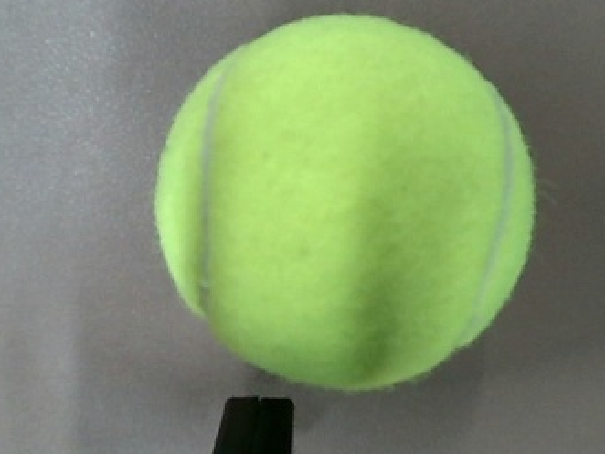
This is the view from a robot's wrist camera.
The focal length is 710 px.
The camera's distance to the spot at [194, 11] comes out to 5.7 inches.
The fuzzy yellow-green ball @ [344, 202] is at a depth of 4.4 inches.
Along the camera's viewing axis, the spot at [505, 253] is 4.6 inches out.
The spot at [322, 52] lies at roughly 4.3 inches from the camera.
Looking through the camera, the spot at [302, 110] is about 4.3 inches away.
